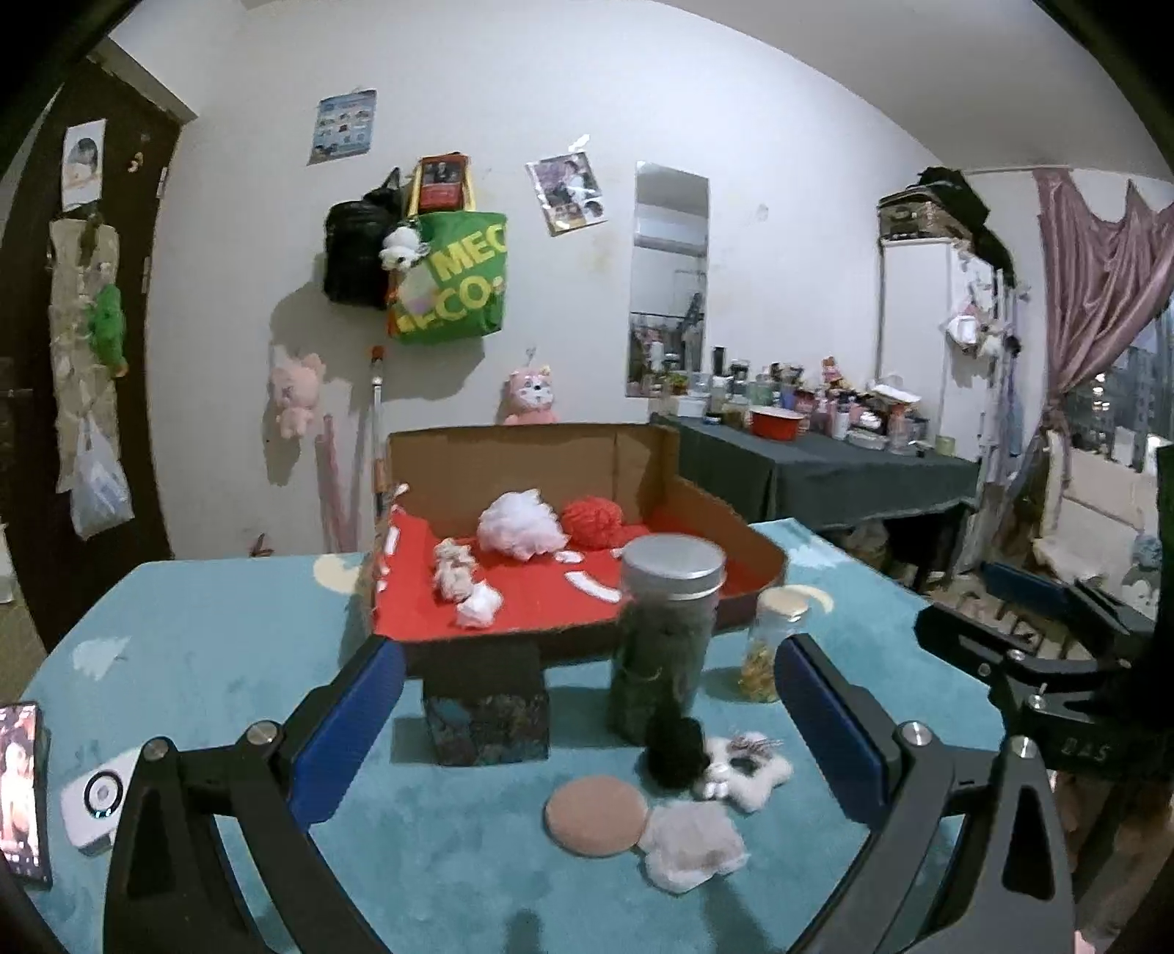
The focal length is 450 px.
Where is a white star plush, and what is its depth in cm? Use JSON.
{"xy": [742, 767], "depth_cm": 22.7}
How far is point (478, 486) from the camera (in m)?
0.535
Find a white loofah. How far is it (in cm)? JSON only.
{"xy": [522, 525], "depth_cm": 47.4}
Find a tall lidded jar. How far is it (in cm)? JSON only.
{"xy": [672, 646], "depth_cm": 23.3}
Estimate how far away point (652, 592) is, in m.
0.226
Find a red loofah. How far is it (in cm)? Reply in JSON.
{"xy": [593, 519], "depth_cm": 52.4}
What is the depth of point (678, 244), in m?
1.372
